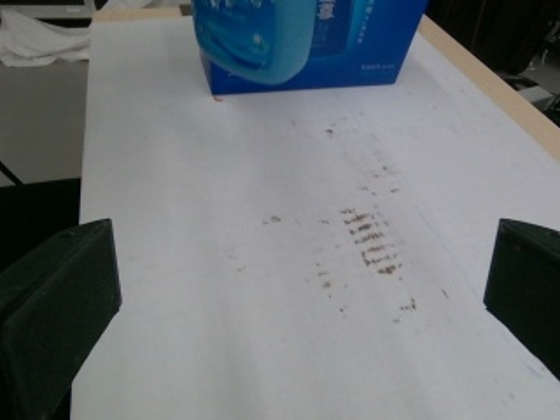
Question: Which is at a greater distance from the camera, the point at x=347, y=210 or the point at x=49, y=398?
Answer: point at x=347, y=210

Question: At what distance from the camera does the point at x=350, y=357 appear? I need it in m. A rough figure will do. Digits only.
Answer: 0.26

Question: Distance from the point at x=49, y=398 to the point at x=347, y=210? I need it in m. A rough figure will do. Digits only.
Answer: 0.31

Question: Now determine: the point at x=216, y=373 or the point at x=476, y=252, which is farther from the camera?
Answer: point at x=476, y=252

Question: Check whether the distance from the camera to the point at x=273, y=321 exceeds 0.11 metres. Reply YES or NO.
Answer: YES

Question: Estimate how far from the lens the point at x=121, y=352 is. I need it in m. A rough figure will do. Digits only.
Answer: 0.25

